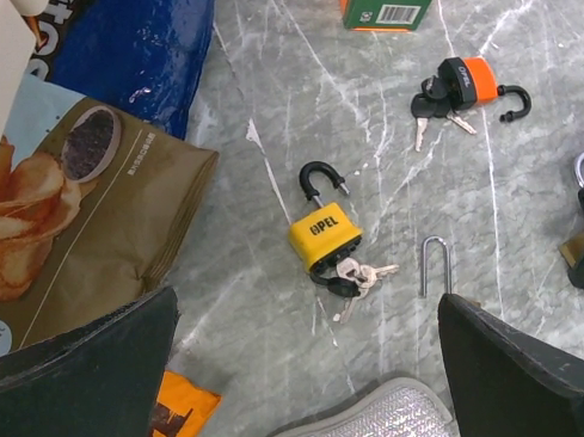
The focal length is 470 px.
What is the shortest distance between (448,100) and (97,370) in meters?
0.392

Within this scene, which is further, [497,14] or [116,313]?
[497,14]

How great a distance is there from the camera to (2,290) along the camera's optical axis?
265 mm

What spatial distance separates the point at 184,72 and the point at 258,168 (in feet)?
0.294

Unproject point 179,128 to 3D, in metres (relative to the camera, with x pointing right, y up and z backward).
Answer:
(-0.078, 0.063, -0.337)

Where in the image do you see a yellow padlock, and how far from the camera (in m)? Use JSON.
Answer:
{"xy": [326, 238], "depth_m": 0.340}

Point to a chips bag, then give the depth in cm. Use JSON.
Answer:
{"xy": [51, 220], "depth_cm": 28.6}

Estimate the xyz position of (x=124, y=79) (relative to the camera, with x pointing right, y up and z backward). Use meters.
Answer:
(-0.112, 0.093, -0.328)

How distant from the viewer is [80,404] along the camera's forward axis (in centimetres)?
9.4

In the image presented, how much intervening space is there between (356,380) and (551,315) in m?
0.179

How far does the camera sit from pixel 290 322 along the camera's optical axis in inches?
13.60

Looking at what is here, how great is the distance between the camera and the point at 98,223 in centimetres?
29.0

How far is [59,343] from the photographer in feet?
0.329

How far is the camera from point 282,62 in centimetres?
41.5

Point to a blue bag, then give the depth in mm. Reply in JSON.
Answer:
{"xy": [147, 30], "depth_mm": 332}

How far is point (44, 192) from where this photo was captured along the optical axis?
11.46 inches

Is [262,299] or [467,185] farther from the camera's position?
[467,185]

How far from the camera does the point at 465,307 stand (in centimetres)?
12.2

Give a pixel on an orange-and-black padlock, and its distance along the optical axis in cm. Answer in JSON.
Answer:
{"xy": [475, 82], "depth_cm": 41.0}

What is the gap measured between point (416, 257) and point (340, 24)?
0.225 m

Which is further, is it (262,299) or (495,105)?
(495,105)
